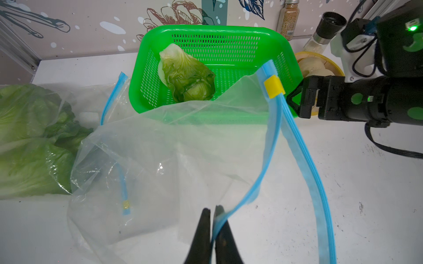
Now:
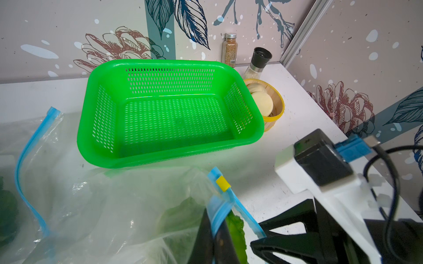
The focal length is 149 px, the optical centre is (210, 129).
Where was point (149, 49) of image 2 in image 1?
[200, 22]
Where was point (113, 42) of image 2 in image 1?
[169, 15]
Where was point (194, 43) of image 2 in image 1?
[247, 12]
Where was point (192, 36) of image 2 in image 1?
[246, 4]
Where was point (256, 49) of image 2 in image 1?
[325, 14]
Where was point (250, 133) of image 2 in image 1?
hidden
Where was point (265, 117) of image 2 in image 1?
hidden
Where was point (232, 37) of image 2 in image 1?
[293, 2]
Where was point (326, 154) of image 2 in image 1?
moved
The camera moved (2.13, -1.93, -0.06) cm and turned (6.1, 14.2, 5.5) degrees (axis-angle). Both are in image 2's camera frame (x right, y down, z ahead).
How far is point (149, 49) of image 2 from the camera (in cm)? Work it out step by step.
Same point in image 1: (200, 22)
Lens distortion: small, but non-square pixels can throw off triangulation
Depth ≈ 50.4 cm
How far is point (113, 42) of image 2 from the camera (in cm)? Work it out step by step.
Same point in image 1: (169, 15)
Lens distortion: small, but non-square pixels can throw off triangulation
Depth ≈ 44.8 cm
